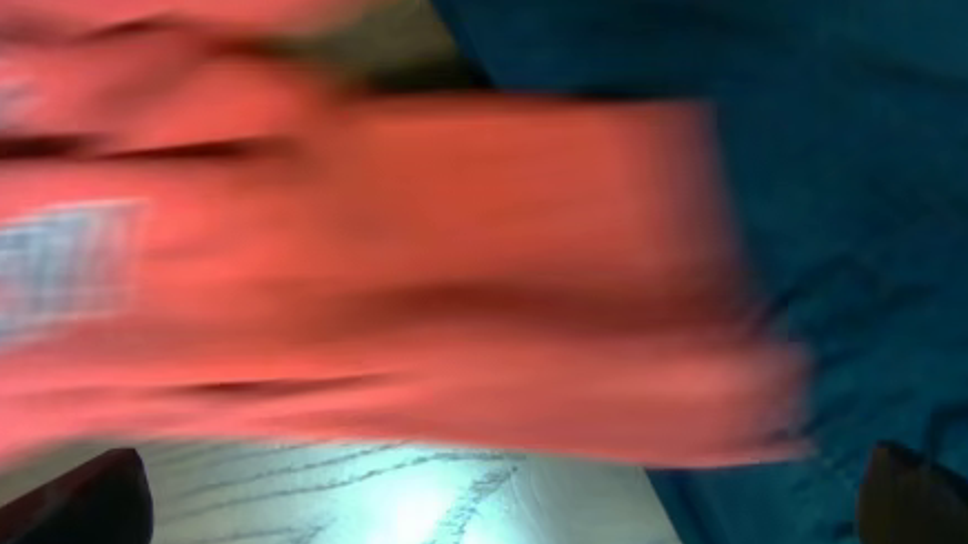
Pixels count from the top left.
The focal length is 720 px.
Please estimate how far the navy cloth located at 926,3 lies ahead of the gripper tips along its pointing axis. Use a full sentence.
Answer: Ignoring sideways offset, the navy cloth located at 926,3 is ahead of the fingertips along the gripper's pointing direction by 193 millimetres.
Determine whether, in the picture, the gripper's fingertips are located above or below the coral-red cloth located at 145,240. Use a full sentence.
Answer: The gripper's fingertips appear below the coral-red cloth located at 145,240 in the picture.
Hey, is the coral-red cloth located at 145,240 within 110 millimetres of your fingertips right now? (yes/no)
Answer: No
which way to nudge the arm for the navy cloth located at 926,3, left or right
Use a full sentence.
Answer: With respect to the fingers, the navy cloth located at 926,3 is located on the right.
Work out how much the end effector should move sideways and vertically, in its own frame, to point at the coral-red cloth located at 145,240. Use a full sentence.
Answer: In the tool frame, pointing the fingers straight at the coral-red cloth located at 145,240 calls for a shift of 133 millimetres left and 41 millimetres down.
